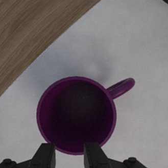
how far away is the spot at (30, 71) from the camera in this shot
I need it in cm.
Its depth is about 25.3 cm.
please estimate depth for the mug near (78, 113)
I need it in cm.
Around 24.6 cm.
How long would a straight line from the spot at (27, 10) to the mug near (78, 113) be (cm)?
Around 85.7 cm.
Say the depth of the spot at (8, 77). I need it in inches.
I'd estimate 34.7 in.
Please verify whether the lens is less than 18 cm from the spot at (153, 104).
No
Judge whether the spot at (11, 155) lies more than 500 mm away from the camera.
No
